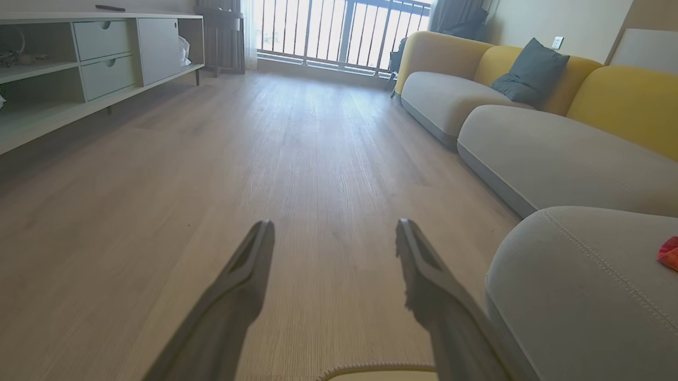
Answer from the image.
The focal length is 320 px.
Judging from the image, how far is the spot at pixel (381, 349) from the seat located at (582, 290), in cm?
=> approx. 39.8 cm
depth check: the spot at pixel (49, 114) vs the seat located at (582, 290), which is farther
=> the spot at pixel (49, 114)
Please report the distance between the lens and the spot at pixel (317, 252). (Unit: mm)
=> approx. 926 mm
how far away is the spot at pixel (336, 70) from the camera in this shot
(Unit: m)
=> approx. 3.567 m
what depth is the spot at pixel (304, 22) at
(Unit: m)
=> approx. 3.392 m
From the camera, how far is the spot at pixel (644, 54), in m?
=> approx. 1.548 m
